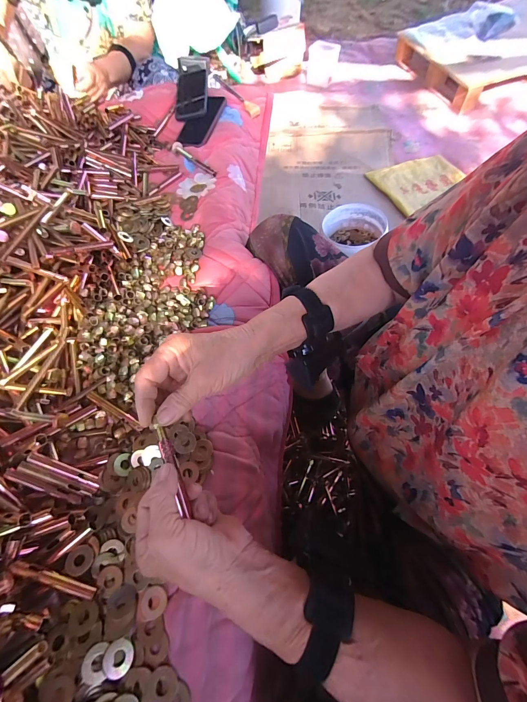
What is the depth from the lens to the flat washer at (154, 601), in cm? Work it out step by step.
Edge pixels: (152, 585), (152, 621)
True span parallel to the image plane ≈ 3.3 cm
Apparent span = 621 - 585 = 36 px
Focal length ≈ 300 px
Distance = focal length × true span / apparent span = 300 × 3.3 / 36 = 27.5 cm
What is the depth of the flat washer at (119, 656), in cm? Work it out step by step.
Edge pixels: (124, 637), (110, 680)
True span parallel to the image plane ≈ 3.9 cm
Apparent span = √((124 - 110)² + (680 - 637)²) = 45 px
Distance = focal length × true span / apparent span = 300 × 3.9 / 45 = 26.0 cm
